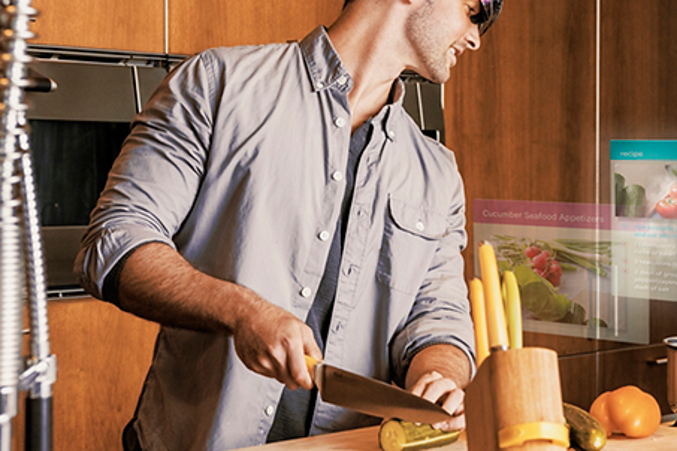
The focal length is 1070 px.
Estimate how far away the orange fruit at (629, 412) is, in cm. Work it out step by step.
Opposite edges: (589, 411), (660, 411)
Actual size ≈ 7.9 cm
Apparent size = 660 - 589 = 71 px
Distance = focal length × actual size / apparent size = 1070 × 7.9 / 71 = 119.1 cm
